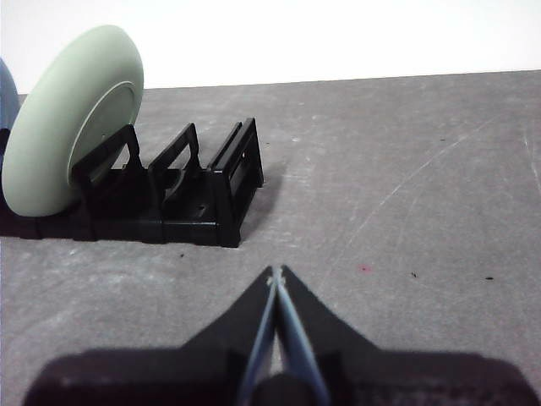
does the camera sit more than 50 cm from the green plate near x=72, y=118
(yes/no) no
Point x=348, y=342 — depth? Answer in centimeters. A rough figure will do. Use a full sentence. The photo places point x=348, y=342 at a depth of 8 cm.
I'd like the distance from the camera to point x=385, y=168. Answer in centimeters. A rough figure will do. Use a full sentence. The camera sees point x=385, y=168 at a depth of 43 cm.
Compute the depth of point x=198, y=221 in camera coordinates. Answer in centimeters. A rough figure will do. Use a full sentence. In camera coordinates, point x=198, y=221 has a depth of 35 cm.
